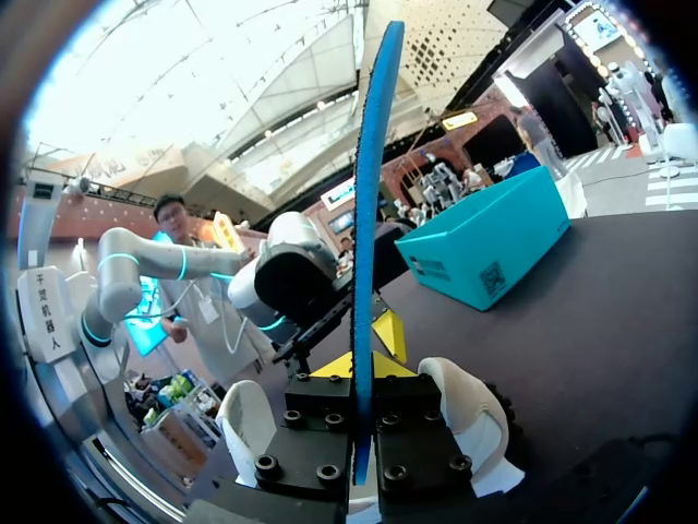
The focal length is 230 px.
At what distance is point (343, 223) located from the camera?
281.51 inches

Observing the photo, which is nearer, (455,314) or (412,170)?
(455,314)

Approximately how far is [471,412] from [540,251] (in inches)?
14.52

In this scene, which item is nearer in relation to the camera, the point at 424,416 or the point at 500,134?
the point at 424,416

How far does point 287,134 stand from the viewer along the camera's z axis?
544.3 centimetres

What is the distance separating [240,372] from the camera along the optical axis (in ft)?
2.853

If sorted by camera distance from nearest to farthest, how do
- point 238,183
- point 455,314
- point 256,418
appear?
point 256,418 < point 455,314 < point 238,183

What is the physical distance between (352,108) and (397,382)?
7.613 metres

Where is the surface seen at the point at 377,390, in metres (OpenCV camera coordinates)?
(0.005, 0.045, 0.077)

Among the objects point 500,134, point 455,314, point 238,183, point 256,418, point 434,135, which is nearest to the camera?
point 256,418

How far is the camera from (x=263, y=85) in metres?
3.601

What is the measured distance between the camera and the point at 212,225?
14.996 feet

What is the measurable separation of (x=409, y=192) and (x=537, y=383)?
23.624ft

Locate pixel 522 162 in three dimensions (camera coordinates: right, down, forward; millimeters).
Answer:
(1951, -1310, 2103)

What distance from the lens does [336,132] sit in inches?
248.80

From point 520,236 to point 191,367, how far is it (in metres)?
3.196

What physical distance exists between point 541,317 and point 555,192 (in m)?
0.285

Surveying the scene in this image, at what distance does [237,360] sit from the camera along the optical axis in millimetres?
876

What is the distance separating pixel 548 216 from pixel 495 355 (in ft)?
0.963

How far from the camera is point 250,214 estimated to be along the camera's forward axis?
6.720 m

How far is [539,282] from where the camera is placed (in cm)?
28.5

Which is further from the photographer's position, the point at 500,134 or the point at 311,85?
the point at 500,134

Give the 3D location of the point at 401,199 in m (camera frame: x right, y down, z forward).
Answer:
(1.181, -2.177, 6.917)
